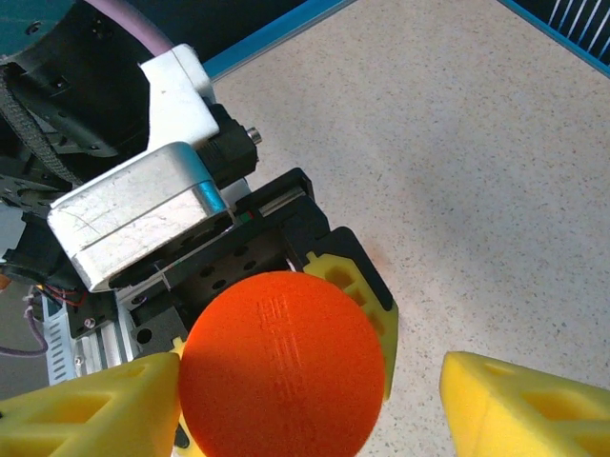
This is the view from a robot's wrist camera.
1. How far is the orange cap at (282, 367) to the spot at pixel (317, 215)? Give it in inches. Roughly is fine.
~3 in
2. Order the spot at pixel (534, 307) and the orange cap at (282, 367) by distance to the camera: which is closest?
the orange cap at (282, 367)
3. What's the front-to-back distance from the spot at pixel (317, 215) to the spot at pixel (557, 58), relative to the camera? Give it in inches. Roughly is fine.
~14 in
